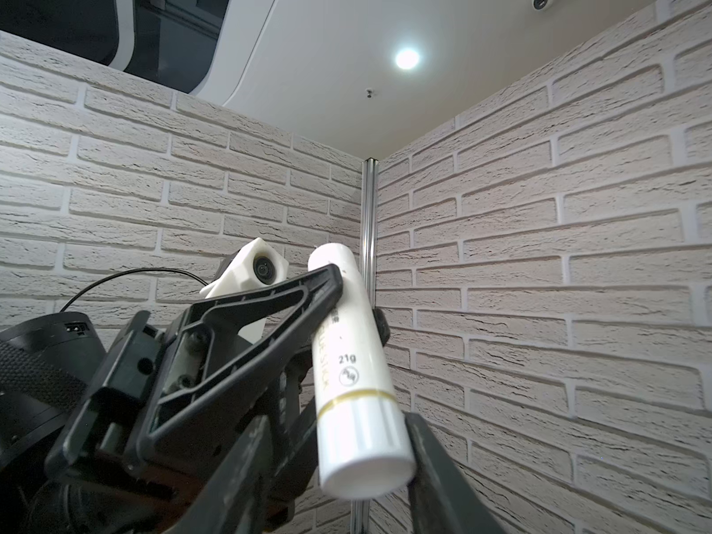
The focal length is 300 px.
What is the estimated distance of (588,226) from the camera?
1.651 ft

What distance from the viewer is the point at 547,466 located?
1.690ft

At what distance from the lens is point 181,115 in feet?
2.119

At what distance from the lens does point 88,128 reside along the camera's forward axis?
54.7cm

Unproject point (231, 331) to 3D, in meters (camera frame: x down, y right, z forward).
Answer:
(0.028, -0.059, 0.137)

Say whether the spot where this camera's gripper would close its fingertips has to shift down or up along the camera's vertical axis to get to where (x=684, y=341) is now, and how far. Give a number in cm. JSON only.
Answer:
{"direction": "down", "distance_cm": 4.0}

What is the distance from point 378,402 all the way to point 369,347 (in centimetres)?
1.7

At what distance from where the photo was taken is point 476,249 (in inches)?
25.87

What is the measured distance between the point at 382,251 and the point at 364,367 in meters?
0.820

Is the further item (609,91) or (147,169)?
(147,169)

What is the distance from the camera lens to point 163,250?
0.609 meters

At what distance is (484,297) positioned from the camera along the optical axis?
631 millimetres

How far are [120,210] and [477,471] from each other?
2.800 feet

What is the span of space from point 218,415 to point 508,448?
619mm

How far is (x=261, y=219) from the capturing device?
0.743 meters

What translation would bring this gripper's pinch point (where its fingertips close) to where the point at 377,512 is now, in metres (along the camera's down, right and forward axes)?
(0.550, 0.059, 0.704)

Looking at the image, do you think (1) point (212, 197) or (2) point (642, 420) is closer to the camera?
(2) point (642, 420)

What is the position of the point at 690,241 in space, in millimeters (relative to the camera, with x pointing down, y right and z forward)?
(-31, 433, 416)

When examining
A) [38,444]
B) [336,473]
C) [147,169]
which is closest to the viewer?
[336,473]

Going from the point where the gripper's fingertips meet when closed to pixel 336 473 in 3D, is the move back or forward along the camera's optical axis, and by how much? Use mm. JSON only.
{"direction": "back", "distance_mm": 23}

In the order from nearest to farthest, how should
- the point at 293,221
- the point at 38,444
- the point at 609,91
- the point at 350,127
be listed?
1. the point at 38,444
2. the point at 609,91
3. the point at 293,221
4. the point at 350,127

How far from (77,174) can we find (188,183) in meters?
0.191

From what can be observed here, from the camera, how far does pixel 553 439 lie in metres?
0.513

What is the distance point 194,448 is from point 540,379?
58.2 cm

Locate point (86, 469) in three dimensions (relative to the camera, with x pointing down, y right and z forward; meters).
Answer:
(0.065, -0.092, 0.098)

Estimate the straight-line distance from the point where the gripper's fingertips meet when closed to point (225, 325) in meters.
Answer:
0.073

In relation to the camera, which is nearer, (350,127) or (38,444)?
(38,444)
